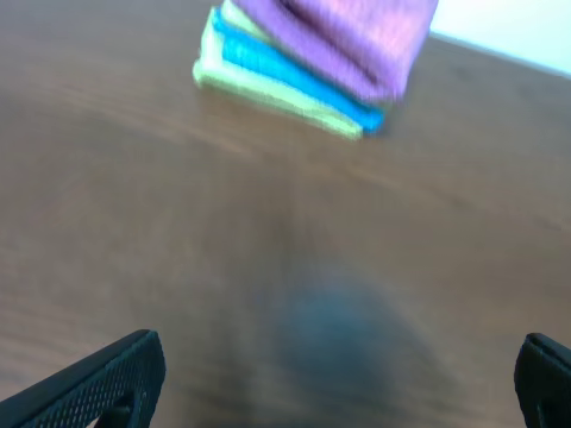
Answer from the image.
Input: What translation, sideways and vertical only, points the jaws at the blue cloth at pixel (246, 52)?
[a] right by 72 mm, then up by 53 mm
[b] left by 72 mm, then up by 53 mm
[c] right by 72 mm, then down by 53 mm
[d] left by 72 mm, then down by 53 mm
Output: [b]
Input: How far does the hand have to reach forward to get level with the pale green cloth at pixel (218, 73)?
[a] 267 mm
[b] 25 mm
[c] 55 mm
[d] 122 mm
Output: [a]
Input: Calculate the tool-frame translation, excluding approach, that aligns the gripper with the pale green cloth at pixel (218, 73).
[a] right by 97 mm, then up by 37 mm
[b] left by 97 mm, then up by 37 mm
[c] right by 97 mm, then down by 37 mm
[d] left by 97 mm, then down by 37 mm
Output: [b]
